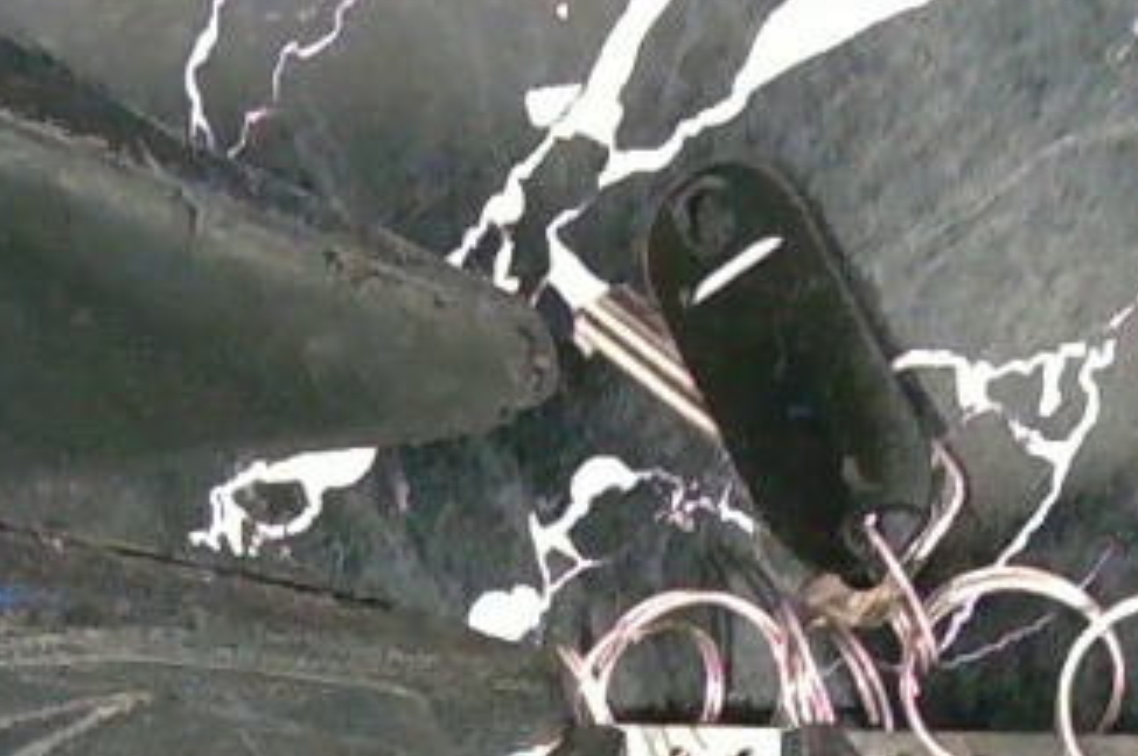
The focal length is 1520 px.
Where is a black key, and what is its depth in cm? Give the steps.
Location: (754, 295)
Edge pixels: (691, 175), (869, 516)
Span in pixels = sqrt((869 - 691)^2 + (516 - 175)^2) = 385 px
Real span: about 4.3 cm
Depth = focal length * real span / span in pixels = 1520 * 4.3 / 385 = 17.0 cm
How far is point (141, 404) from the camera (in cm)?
14.8
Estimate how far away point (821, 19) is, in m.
0.16
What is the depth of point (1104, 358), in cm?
15.3
